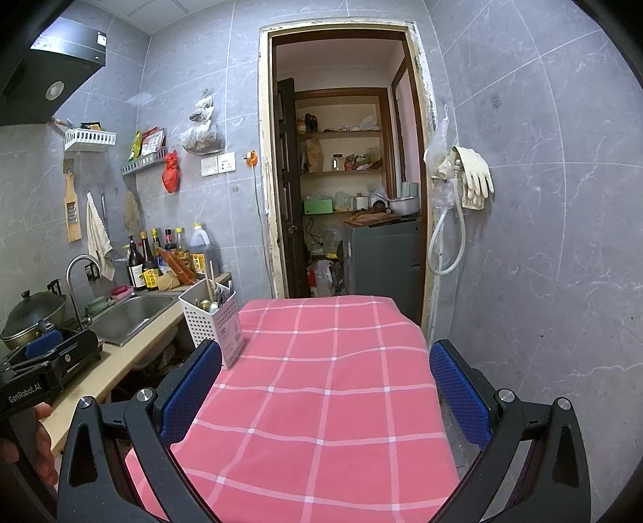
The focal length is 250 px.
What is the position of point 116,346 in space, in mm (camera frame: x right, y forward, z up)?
(-585, 492, -215)

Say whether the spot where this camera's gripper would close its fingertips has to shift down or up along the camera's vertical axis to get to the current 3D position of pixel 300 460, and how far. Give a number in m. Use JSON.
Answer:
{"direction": "down", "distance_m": 0.212}

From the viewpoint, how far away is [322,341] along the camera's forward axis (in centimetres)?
55.7

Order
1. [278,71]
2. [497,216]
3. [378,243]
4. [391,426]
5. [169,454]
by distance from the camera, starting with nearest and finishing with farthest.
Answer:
[169,454] < [391,426] < [497,216] < [378,243] < [278,71]

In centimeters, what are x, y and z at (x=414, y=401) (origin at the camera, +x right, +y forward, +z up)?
(14.9, 34.1, -21.2)

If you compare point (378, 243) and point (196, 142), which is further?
point (378, 243)

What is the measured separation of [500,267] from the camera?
2.232ft

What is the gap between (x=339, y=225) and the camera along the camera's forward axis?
2.281m

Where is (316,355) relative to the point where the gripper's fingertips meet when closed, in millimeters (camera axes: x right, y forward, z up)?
(-14, 379, -144)

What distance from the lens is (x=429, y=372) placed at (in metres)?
0.402

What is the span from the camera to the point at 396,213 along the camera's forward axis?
1495 mm

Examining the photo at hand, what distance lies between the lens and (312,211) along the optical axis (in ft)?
7.023

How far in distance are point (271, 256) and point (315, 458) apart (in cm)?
91.1

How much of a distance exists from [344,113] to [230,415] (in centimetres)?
247.9

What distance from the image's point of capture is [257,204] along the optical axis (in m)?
1.010

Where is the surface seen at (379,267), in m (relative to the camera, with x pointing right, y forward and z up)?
(0.332, 1.438, 0.019)

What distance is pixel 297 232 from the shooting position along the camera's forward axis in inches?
74.24

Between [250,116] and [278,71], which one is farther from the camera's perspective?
[278,71]

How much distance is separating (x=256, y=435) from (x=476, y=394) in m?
0.334

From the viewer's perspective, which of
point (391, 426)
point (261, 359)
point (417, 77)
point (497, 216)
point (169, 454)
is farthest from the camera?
point (417, 77)

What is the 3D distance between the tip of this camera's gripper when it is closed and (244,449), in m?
0.273

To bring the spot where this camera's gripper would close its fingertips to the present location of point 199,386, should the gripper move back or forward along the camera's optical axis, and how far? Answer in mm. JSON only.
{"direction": "back", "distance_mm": 45}

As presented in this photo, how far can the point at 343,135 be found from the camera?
2.114m

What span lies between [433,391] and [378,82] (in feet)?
8.091

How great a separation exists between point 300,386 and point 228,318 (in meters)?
0.209

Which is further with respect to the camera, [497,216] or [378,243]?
[378,243]

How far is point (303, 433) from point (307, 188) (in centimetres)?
224.2
